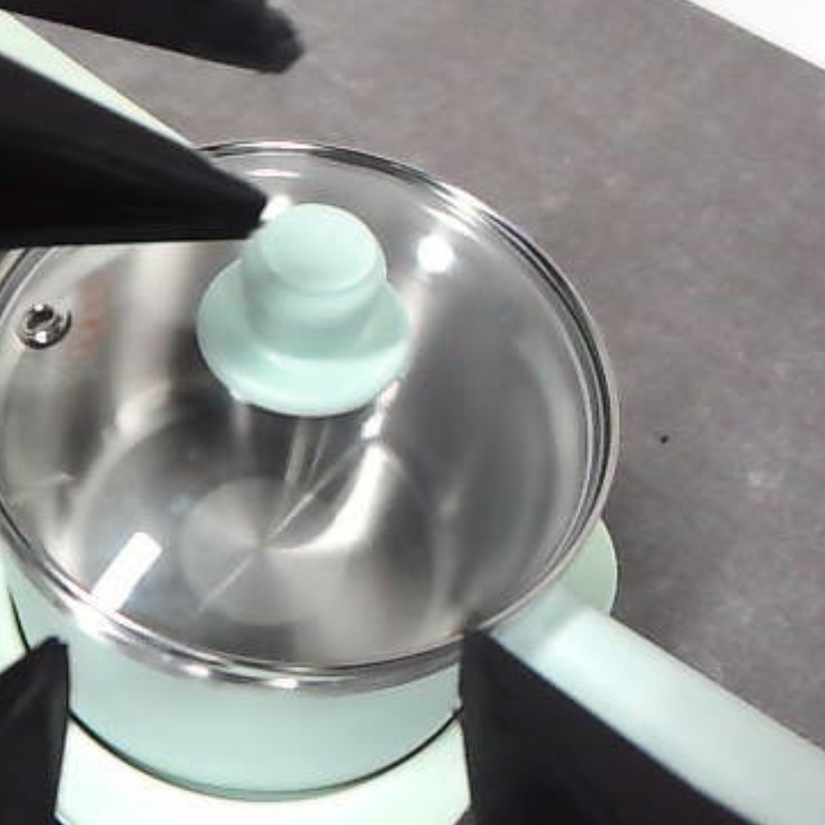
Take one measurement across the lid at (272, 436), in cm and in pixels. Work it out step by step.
Physical span ≈ 15.4 cm
Opposite edges: (28, 569), (565, 279)
Span in pixels = √((565 - 28)² + (569 - 279)²) = 610 px
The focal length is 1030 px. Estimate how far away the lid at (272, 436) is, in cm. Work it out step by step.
Distance from the camera = focal length × physical span / span in pixels = 1030 × 15.4 / 610 = 26.0 cm
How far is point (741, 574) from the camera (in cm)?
39.5
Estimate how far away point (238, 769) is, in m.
0.263
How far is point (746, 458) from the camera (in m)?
0.427
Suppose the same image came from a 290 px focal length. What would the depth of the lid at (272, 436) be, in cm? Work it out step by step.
Distance from the camera = focal length × physical span / span in pixels = 290 × 15.4 / 610 = 7.3 cm
